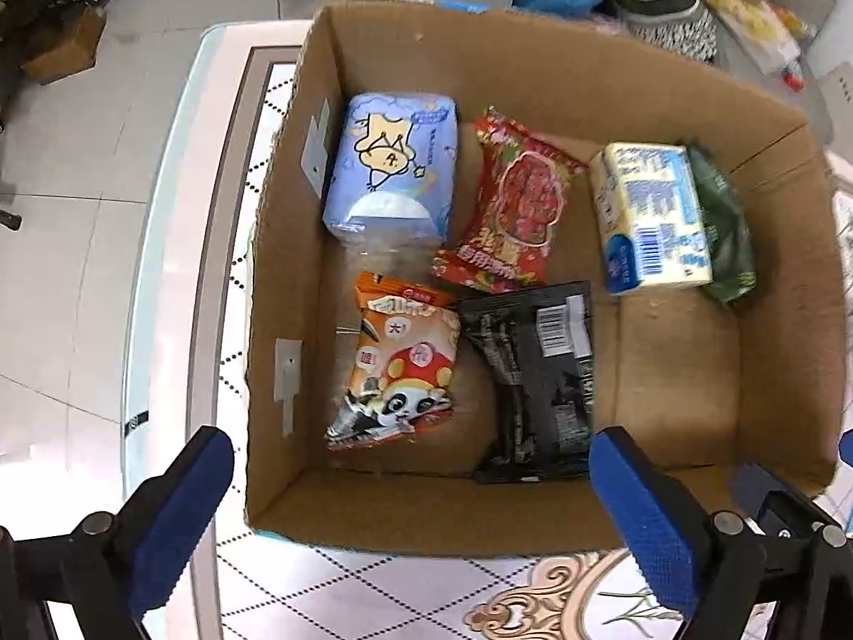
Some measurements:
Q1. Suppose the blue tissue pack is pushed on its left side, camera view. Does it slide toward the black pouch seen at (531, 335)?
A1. yes

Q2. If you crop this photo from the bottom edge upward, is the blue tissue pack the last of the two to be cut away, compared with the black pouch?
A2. yes

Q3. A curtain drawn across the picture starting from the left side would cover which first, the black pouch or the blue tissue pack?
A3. the blue tissue pack

